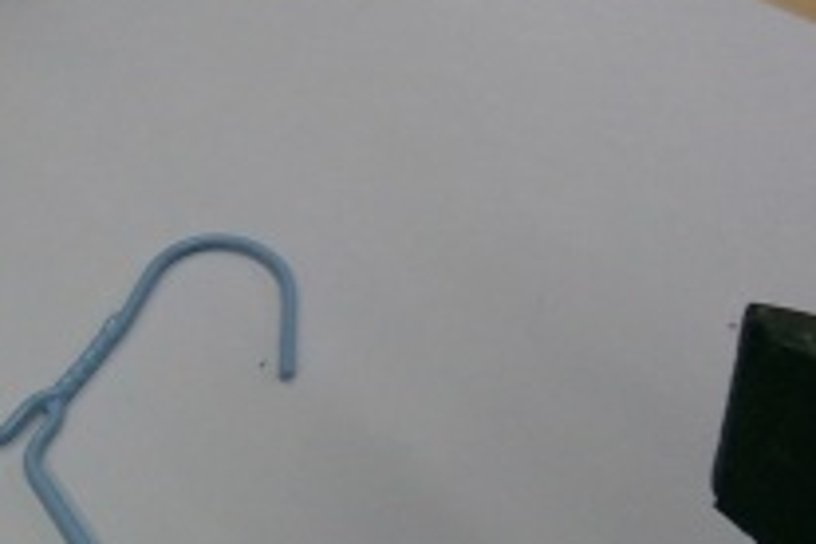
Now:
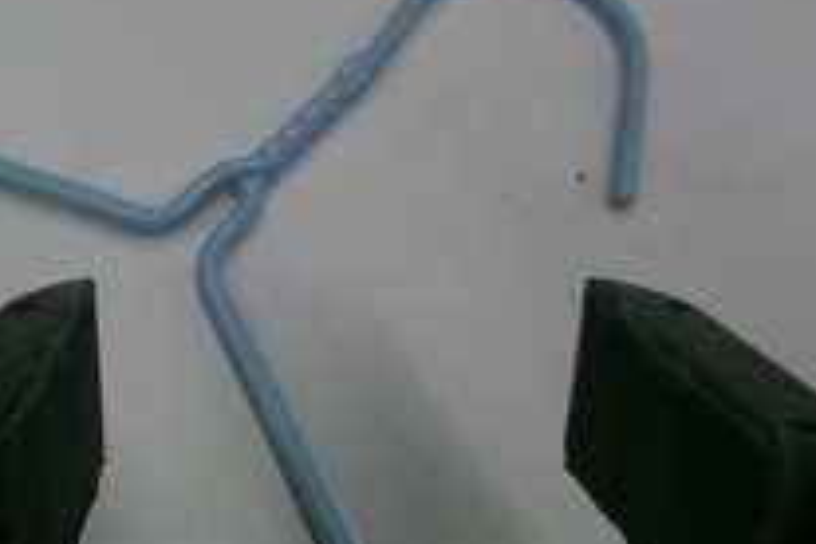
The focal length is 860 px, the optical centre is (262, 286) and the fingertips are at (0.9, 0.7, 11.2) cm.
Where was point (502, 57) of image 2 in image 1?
[207, 300]
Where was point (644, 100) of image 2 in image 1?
[296, 309]
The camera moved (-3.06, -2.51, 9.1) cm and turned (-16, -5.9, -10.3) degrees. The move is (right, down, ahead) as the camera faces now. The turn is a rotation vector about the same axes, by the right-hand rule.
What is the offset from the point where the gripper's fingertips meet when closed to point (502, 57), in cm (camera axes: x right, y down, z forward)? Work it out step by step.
In image 1: (207, 300)
Lens distortion: small
Without the rotation = (207, 300) rotated by (16, 5.9, 10.3) degrees = (316, 53)
Shift in x = 316 - 502 = -186 px
Pixels from centre = 316 - 262 = 54 px
Depth = (focal length * move right - pixels from centre * move ahead) / shift = (860 * (-3.06) - 54 * 9.1) / (-186) = (-2631.6 - 491.4) / (-186) = -3123 / (-186) = 16.8 cm
Right of the camera = (x - centre x) * depth / focal length = (502 - 262) * 16.8 / 860 = 4.7 cm
Down from the camera = (y - centre y) * depth / focal length = (57 - 286) * 16.8 / 860 = -4.5 cm
Offset = (right, down, depth) - fingertips = (4.7, -4.5, 16.8) - (0.9, 0.7, 11.2) = (3.8, -5.2, 5.6) cm
If I closed now, would that point be between the fingertips? no
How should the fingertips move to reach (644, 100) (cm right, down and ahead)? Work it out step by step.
In image 1: (296, 309)
Lens distortion: small
Without the rotation = (296, 309) rotated by (16, 5.9, 10.3) degrees = (405, 79)
Shift in x = 405 - 644 = -239 px
Pixels from centre = 405 - 262 = 143 px
Depth = (focal length * move right - pixels from centre * move ahead) / shift = (860 * (-3.06) - 143 * 9.1) / (-239) = (-2631.6 - 1301.3) / (-239) = -3932.9 / (-239) = 16.5 cm
Right of the camera = (x - centre x) * depth / focal length = (644 - 262) * 16.5 / 860 = 7.3 cm
Down from the camera = (y - centre y) * depth / focal length = (100 - 286) * 16.5 / 860 = -3.6 cm
Offset = (right, down, depth) - fingertips = (7.3, -3.6, 16.5) - (0.9, 0.7, 11.2) = (6.4, -4.3, 5.3) cm
If I closed now, would that point be between the fingertips? no
